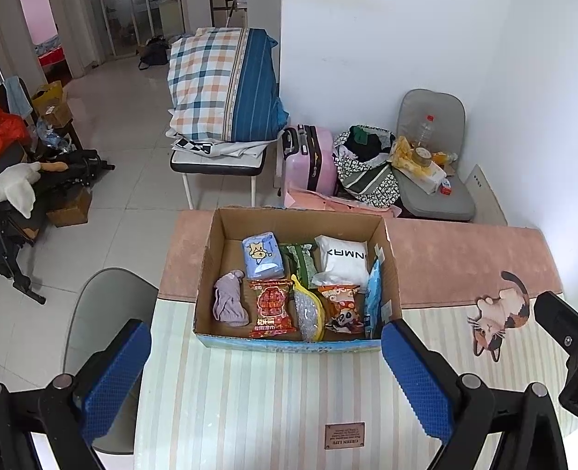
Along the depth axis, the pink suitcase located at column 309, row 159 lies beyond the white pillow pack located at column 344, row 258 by 617mm.
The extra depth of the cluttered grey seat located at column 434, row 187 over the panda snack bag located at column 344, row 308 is 657mm.
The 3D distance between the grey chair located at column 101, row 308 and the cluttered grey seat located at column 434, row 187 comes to 1286mm.
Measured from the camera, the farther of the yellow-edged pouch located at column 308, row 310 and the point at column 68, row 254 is the point at column 68, row 254.
